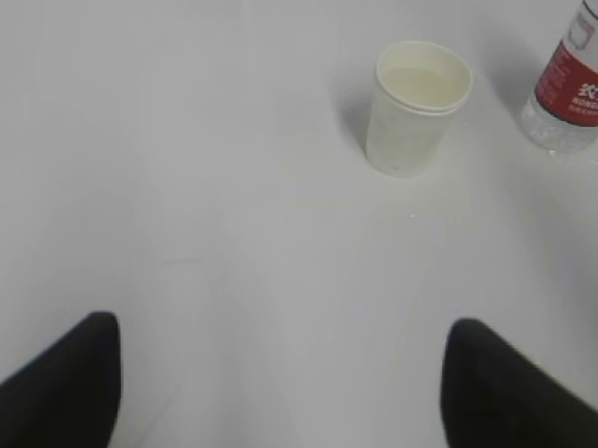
Let me know the depth of the point at (487, 223). Answer in a sentence.
The camera is 456mm from the point at (487, 223).

Is it the point at (59, 56) or the point at (399, 429) that's closer to the camera? Answer in a sentence.
The point at (399, 429) is in front.

What's the range from the camera to the point at (532, 445)? Tell me briefly.
87mm or so.

